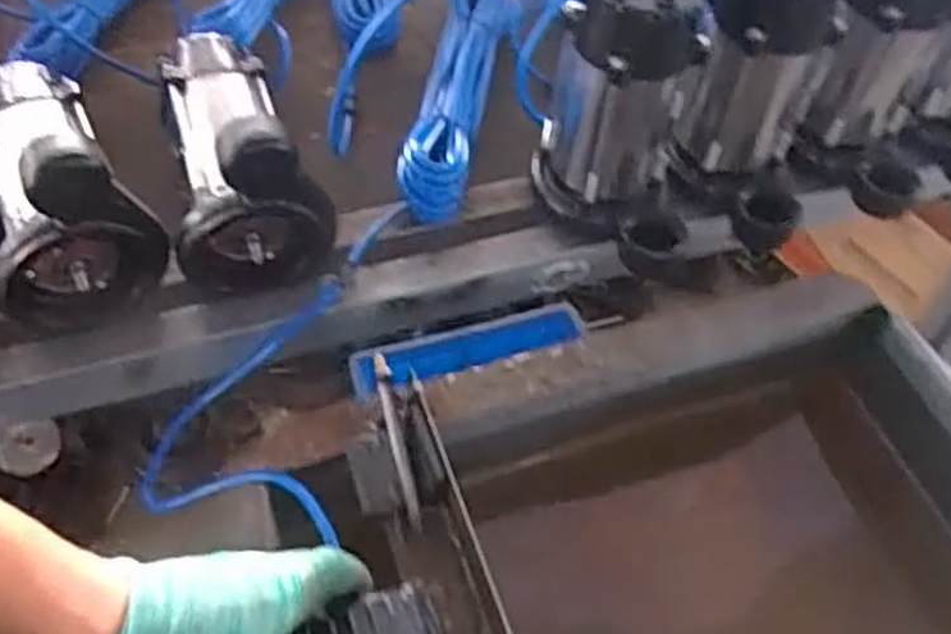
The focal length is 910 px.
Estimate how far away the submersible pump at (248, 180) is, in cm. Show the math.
Opposite edges: (222, 33), (247, 294)
Physical span: about 21.8 cm
Apparent span = sqrt((247 - 222)^2 + (294 - 33)^2) = 262 px
Depth = focal length * physical span / apparent span = 910 * 21.8 / 262 = 75.7 cm
